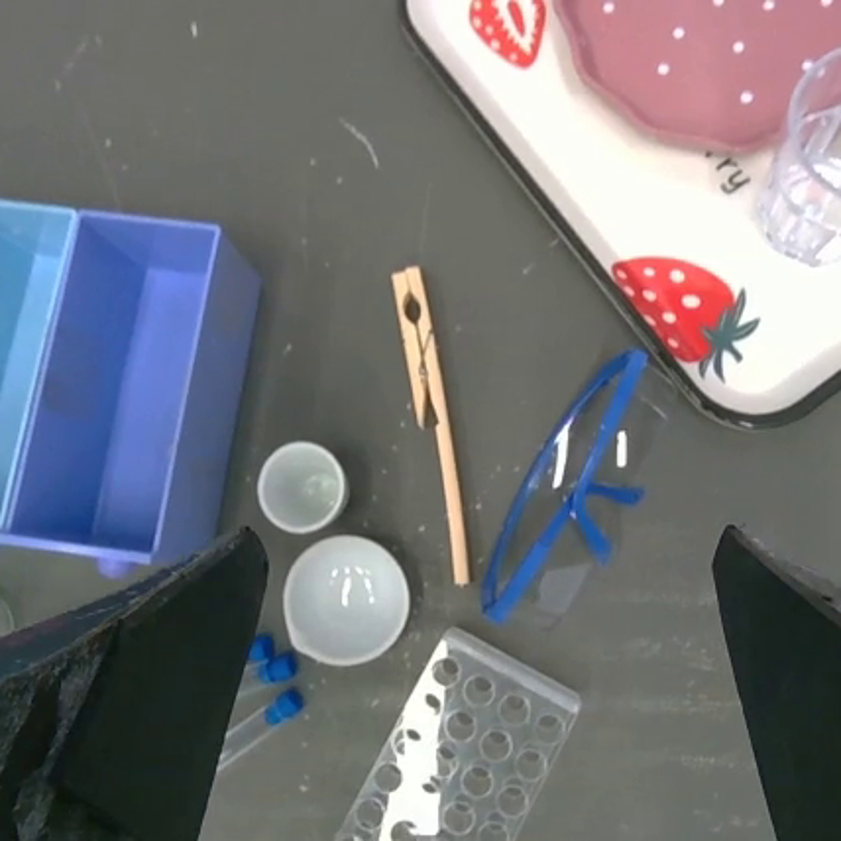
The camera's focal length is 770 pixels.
**Question:** How far do the arm's fingertips sit from the blue cap at pixel x=291, y=704?
**Answer:** 11.7 in.

**Question:** What lateral correction lines the TCP up with the white dish at pixel x=346, y=596?
**Answer:** 3.1 in left.

**Question:** Please say distance from gripper finger tip until the blue three-compartment plastic organiser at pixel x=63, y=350.
**Answer:** 12.9 in.

**Question:** distance from camera to the white dish at pixel x=346, y=596?
**Answer:** 15.9 in.

